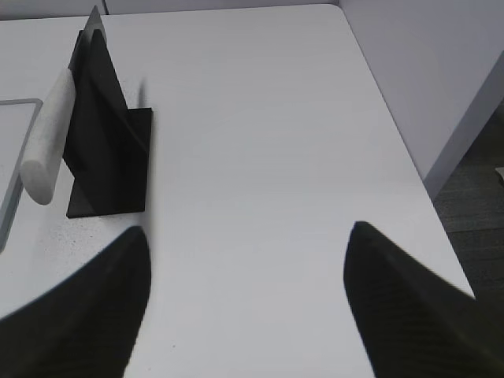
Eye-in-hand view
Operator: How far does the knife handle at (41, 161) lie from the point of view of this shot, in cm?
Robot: Its depth is about 25.9 cm.
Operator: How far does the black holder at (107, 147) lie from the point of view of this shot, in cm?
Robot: Its depth is about 39.2 cm.
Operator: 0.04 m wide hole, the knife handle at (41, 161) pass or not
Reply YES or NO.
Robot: YES
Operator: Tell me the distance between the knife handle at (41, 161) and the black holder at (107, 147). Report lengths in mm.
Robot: Roughly 134 mm.
